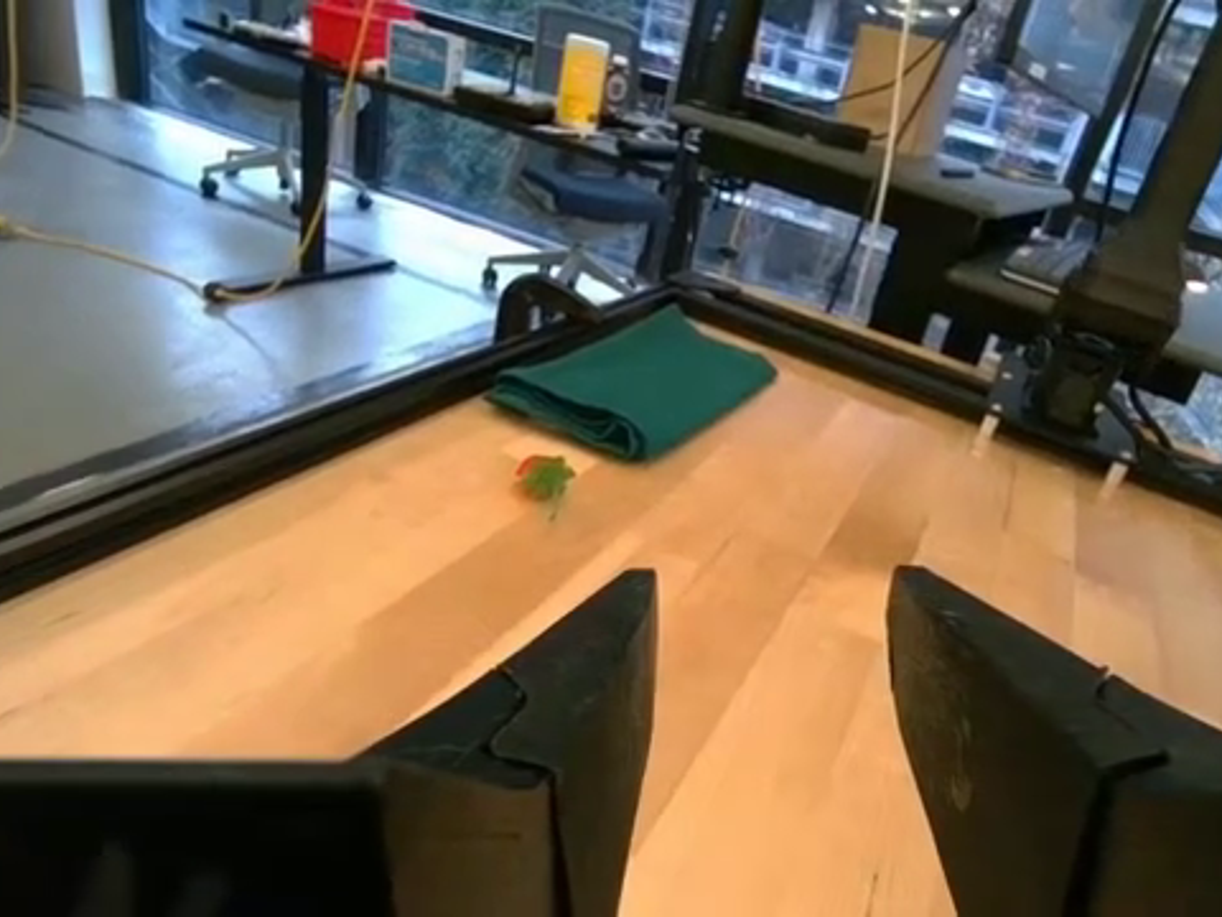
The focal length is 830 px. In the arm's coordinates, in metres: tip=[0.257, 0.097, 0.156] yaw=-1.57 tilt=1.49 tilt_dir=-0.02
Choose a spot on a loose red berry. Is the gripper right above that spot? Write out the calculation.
Loose red berry: at (546, 477)
Spot straight below the gripper: below the image
Error right in the image ≈ -0.061 m
Error up in the image ≈ 0.304 m
Image right, in the arm's axes = (cos(yaw), sin(yaw)) = (cos(-1.57), sin(-1.57)) = (0.001, -1.000)
Image up, in the arm's axes = (-sin(yaw), cos(yaw)) = (1.000, 0.001)
Move = error right × image right + error up × image up = -0.061 × (0.001, -1.000) + 0.304 × (1.000, 0.001) = (0.304, 0.061) m
Goal = tip + move = (0.257, 0.097) + (0.304, 0.061) = (0.561, 0.158) m
Distance to move = √(0.304² + 0.061²) = 0.310 m
Lined up (within 0.02 m)? 0.310 ≥ 0.02, so no
